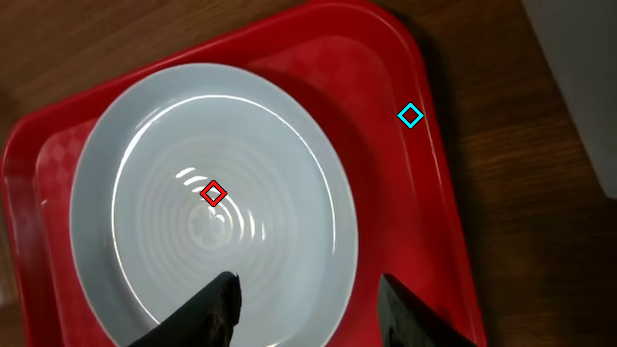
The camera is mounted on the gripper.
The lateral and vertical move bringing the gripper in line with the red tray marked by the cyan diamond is 5.1 cm right and 3.3 cm up.
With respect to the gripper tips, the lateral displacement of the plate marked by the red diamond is 5.6 cm left.
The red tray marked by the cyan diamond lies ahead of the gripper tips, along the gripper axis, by 8.1 cm.
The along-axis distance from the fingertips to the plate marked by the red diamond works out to 9.4 cm.
